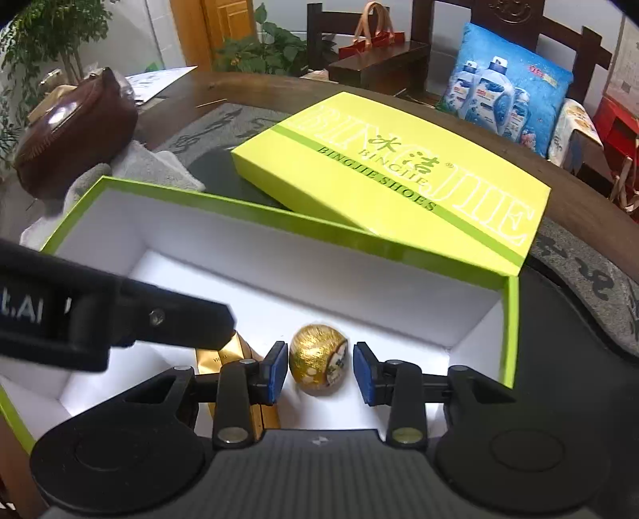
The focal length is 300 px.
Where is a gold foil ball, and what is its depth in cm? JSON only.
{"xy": [318, 361], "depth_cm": 13.8}
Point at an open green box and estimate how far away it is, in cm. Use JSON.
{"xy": [512, 319], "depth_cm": 10.5}
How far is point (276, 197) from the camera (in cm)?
27.8
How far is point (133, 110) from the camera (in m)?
0.347
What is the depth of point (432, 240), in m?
0.206
